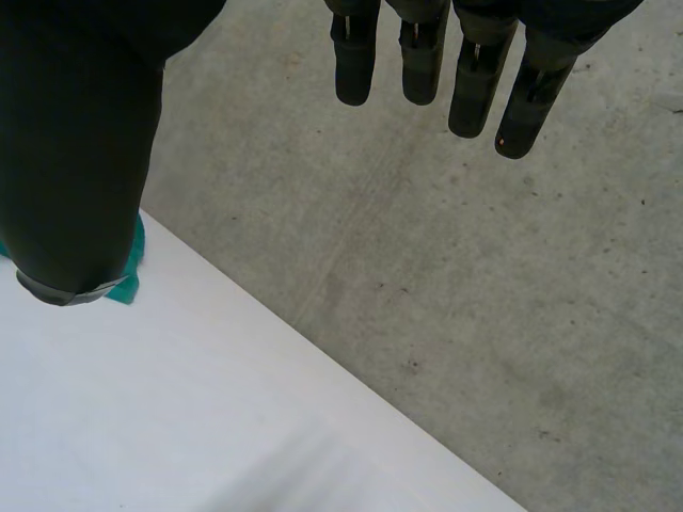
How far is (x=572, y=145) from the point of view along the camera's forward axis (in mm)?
584

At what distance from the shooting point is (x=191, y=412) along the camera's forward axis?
1.357 feet

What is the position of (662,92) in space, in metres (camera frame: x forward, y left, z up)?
(0.545, -0.424, 0.210)

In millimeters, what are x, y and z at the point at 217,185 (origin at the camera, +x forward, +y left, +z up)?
(815, 234, 131)

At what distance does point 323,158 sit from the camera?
73.0 centimetres

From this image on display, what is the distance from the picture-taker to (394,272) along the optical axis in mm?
680

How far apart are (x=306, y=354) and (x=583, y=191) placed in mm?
472

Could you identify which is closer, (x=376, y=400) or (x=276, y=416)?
(x=276, y=416)

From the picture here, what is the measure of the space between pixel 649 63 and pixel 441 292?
0.414 m

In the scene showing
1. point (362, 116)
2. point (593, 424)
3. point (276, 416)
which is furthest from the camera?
point (362, 116)

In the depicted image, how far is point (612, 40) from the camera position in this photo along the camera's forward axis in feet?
1.860

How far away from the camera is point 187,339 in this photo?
52.6 centimetres

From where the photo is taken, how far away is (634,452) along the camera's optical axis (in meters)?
0.552

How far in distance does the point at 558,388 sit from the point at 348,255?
1.209 ft

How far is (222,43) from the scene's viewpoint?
0.816m

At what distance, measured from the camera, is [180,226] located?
84.8cm

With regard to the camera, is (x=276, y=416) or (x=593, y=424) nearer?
(x=276, y=416)

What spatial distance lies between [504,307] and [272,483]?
403 mm

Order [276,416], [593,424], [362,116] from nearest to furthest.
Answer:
[276,416] → [593,424] → [362,116]

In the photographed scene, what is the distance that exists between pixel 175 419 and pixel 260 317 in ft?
1.053

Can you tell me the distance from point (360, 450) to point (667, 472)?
0.401 m

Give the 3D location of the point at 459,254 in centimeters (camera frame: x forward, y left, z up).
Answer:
(64.1, -18.5, -0.3)

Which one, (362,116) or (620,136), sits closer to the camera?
(620,136)
